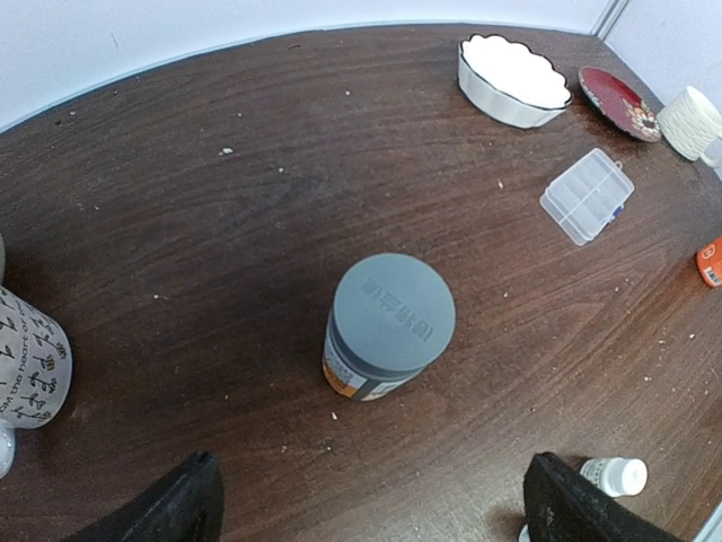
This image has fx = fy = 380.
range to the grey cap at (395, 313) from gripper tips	7.3 centimeters
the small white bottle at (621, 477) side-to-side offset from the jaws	16.6 centimeters to the right
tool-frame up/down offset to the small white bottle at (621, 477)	11.2 centimeters down
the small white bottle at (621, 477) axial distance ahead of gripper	6.2 centimeters
